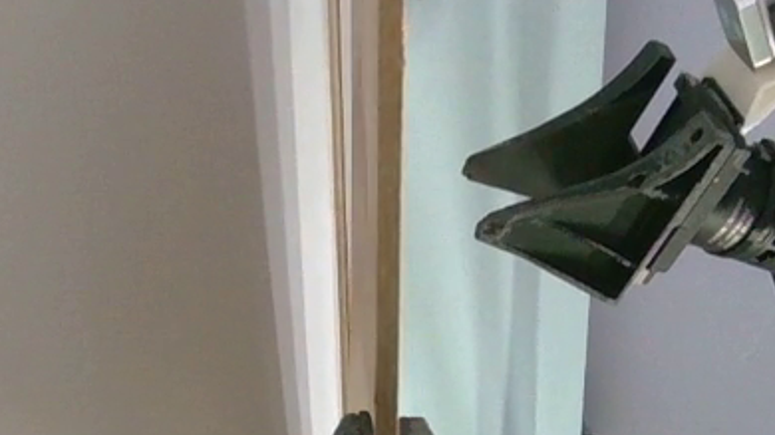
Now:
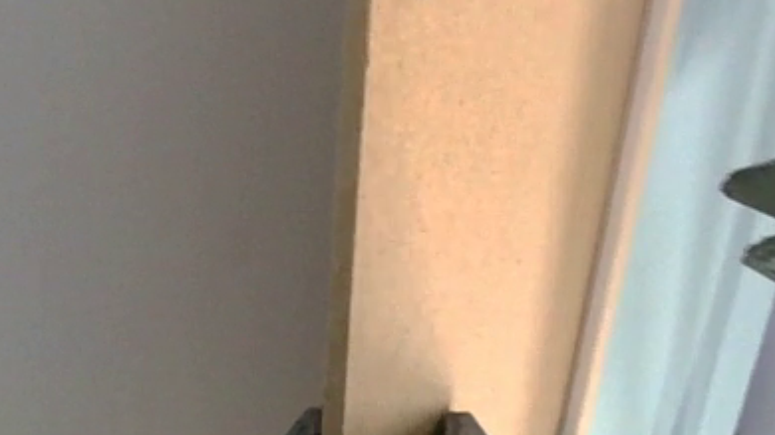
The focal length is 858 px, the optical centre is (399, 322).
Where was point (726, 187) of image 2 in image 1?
[466, 171]
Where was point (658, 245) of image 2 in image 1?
[432, 241]
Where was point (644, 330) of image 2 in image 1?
[440, 319]
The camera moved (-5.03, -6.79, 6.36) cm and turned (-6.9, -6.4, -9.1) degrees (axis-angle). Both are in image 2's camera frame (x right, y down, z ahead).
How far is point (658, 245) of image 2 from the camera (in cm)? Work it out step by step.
Match in image 1: (432, 241)
Lens distortion: small
Corrected for the turn = (432, 241) rotated by (6.9, 6.4, 9.1) degrees = (551, 148)
Disparity in x = 551 - 658 = -107 px
Pixels from centre = 551 - 399 = 152 px
Depth = (focal length * move right - pixels from centre * move ahead) / disparity = (858 * (-5.03) - 152 * 6.36) / (-107) = (-4315.74 - 966.72) / (-107) = -5282.46 / (-107) = 49.4 cm
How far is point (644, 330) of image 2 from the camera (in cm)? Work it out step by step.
Match in image 1: (440, 319)
Lens distortion: small
Corrected for the turn = (440, 319) rotated by (6.9, 6.4, 9.1) degrees = (546, 229)
Disparity in y = 229 - 330 = -101 px
Pixels from centre = 229 - 322 = -93 px
Depth = (focal length * move down - pixels from centre * move ahead) / disparity = (858 * (-6.79) - (-93) * 6.36) / (-101) = (-5825.82 - (-591.48)) / (-101) = -5234.34 / (-101) = 51.8 cm
